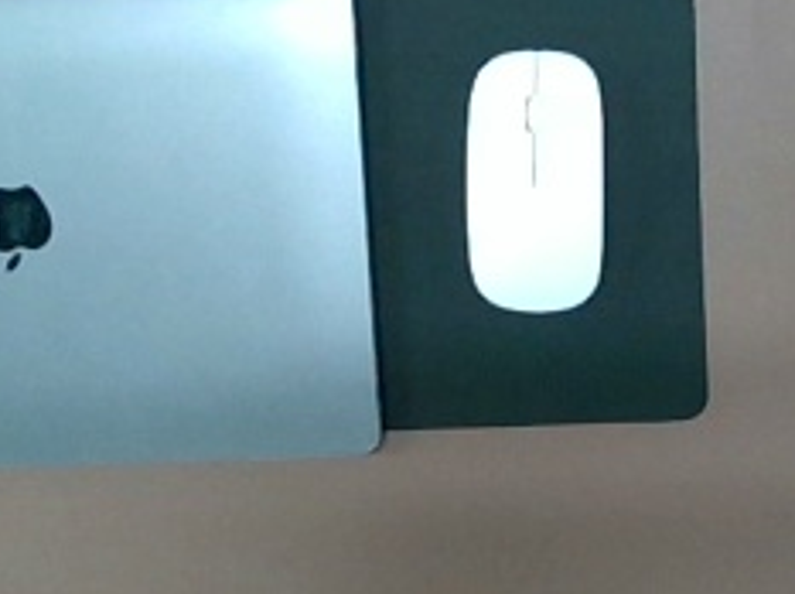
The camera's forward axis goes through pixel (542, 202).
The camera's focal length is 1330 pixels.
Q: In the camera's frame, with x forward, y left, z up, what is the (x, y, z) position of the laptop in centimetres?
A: [57.3, 21.4, -0.9]
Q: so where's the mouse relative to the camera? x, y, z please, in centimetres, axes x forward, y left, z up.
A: [57.4, 0.2, 1.3]
